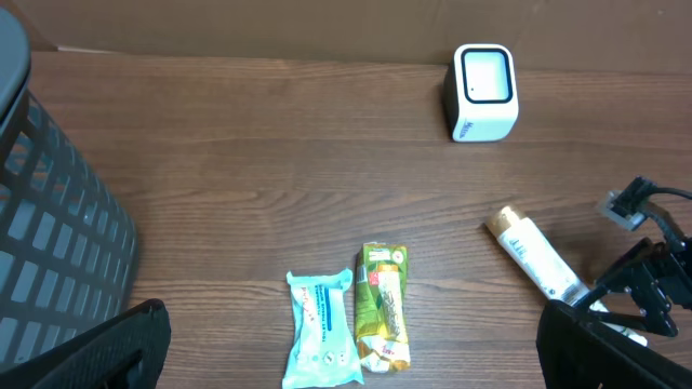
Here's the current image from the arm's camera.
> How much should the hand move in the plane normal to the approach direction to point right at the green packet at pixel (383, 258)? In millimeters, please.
right: 40 / down: 168
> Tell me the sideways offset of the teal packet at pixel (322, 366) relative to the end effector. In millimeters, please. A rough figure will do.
left: 26
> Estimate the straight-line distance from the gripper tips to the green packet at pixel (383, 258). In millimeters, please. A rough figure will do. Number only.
309
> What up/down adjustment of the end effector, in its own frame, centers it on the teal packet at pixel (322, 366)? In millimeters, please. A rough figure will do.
down: 250
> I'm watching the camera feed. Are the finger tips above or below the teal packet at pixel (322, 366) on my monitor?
above
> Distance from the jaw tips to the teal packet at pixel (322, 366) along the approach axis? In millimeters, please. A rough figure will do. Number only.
179
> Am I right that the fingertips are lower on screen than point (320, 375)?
no
